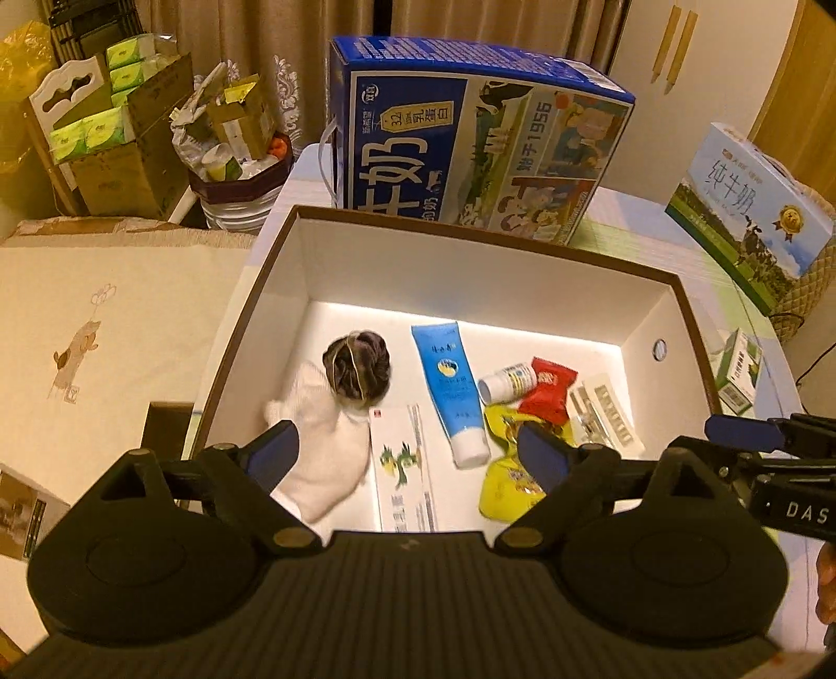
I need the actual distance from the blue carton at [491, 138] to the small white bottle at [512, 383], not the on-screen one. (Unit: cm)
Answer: 21.0cm.
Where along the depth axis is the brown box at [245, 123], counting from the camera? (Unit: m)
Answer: 0.797m.
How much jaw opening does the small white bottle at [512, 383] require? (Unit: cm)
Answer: 2.8cm.
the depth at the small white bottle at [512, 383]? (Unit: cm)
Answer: 31.7cm.
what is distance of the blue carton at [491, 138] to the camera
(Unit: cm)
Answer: 29.9cm.
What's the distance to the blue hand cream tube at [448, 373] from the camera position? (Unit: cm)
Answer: 33.6cm.
